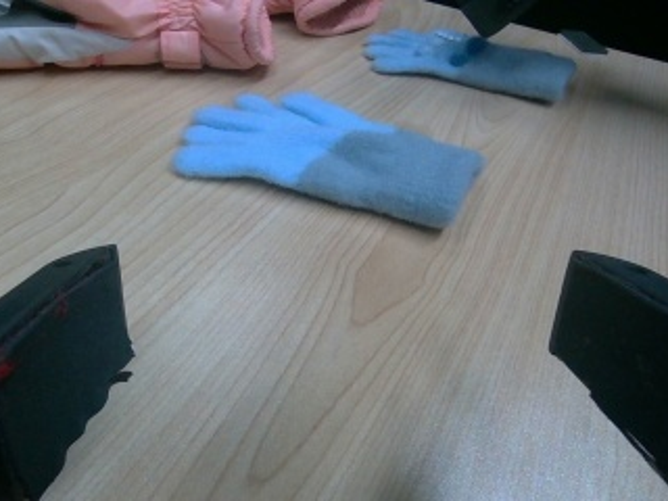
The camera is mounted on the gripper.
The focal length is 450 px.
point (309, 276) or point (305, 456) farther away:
Point (309, 276)
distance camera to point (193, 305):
14.8 cm
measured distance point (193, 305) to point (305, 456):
6.1 cm
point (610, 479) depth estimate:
12.9 cm
